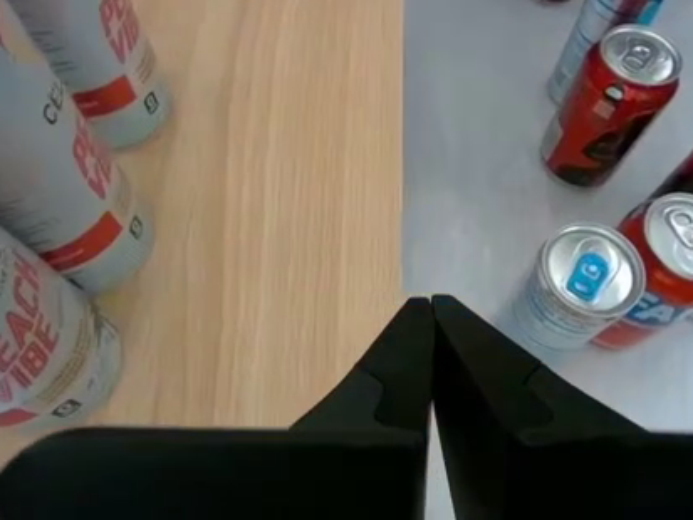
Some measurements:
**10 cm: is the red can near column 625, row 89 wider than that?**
no

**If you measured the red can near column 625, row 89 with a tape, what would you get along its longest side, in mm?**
Maybe 124 mm.

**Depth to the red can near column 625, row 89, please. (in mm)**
The depth is 353 mm.

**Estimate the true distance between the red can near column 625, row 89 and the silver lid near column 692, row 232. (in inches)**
Just about 4.2 in.

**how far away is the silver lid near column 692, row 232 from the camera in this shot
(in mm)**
Depth: 298 mm.

